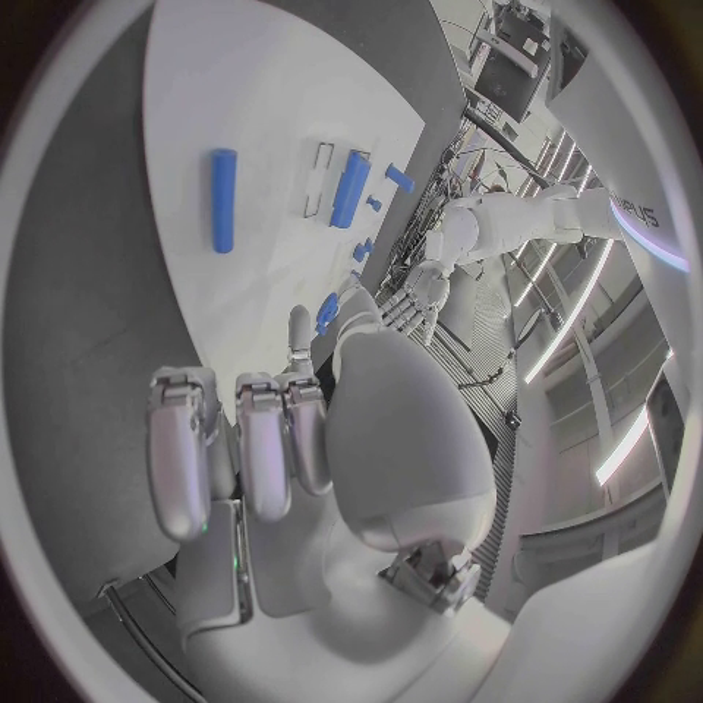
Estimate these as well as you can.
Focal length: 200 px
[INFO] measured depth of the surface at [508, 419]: 97.4 cm
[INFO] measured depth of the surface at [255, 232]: 13.5 cm
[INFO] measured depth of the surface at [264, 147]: 9.4 cm
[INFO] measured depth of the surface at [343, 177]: 15.8 cm
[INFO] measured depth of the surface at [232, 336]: 18.1 cm
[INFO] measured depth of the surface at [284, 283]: 21.2 cm
